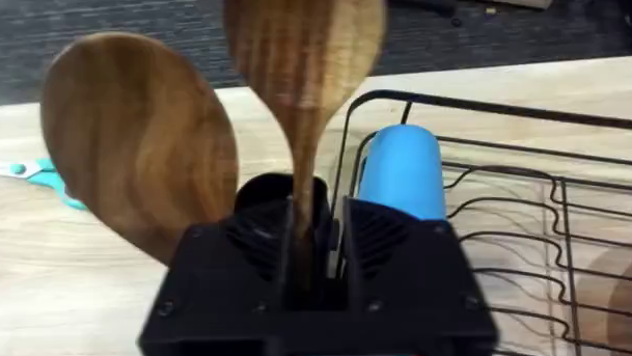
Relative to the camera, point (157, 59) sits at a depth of 6 inches.
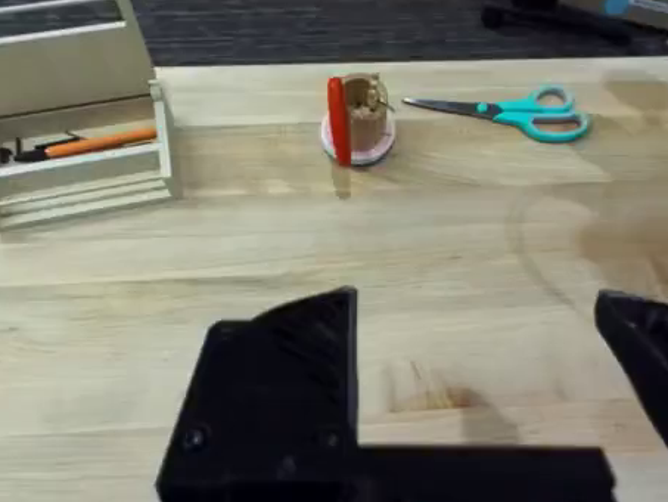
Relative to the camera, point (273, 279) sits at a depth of 21 inches.
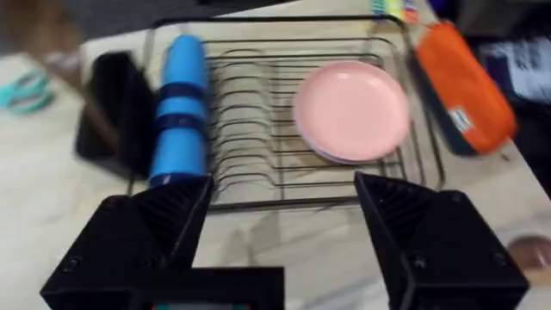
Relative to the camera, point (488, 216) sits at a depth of 19 inches.
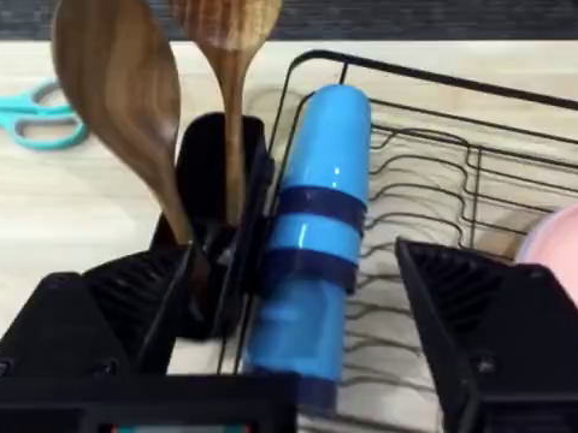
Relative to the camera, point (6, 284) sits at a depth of 15 inches.
